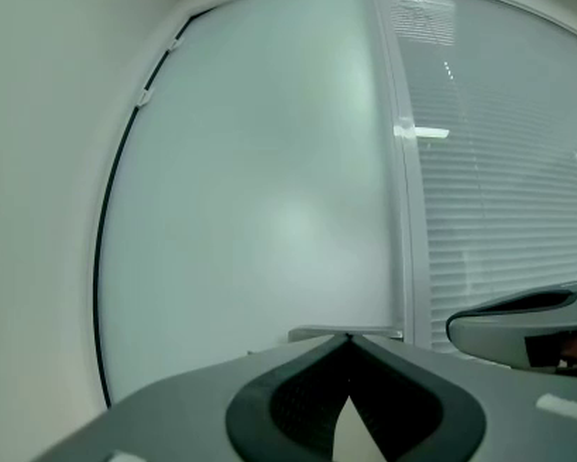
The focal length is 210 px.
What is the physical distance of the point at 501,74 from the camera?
0.321m

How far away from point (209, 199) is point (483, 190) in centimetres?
57.8

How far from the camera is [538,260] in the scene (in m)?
0.243

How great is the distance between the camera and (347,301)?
338 mm

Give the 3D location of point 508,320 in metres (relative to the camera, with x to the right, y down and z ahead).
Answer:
(0.119, 0.051, 0.072)

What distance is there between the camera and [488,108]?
0.324 meters

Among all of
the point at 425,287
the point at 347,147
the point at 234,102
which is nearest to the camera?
the point at 425,287

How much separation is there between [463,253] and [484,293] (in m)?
0.090

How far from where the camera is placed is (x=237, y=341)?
391mm

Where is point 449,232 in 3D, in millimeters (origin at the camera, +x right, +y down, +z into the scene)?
(286, 1, 311)

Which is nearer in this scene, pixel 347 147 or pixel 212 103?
pixel 347 147

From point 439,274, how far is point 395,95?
0.391 m

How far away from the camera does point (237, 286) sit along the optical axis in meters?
0.412

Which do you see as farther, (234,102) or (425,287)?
(234,102)

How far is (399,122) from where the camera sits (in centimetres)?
36.6

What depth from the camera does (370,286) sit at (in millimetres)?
330

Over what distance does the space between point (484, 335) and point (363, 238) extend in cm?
27.4

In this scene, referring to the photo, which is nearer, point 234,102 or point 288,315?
point 288,315

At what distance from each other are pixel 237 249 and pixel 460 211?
439 mm

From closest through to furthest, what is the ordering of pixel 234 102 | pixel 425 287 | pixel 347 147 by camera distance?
pixel 425 287
pixel 347 147
pixel 234 102

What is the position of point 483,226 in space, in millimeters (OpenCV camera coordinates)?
(364, -11, 295)

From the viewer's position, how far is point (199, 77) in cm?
62.5

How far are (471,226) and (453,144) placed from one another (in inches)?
7.09
